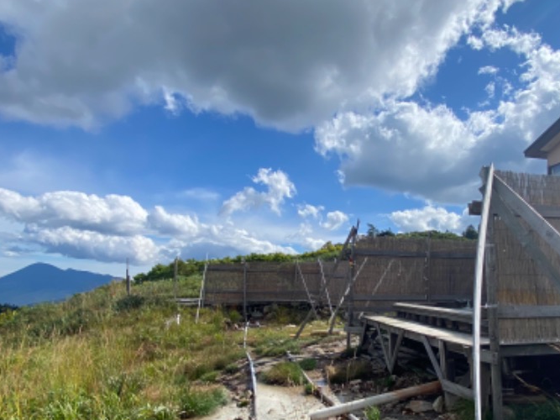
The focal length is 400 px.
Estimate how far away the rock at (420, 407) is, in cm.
459.8
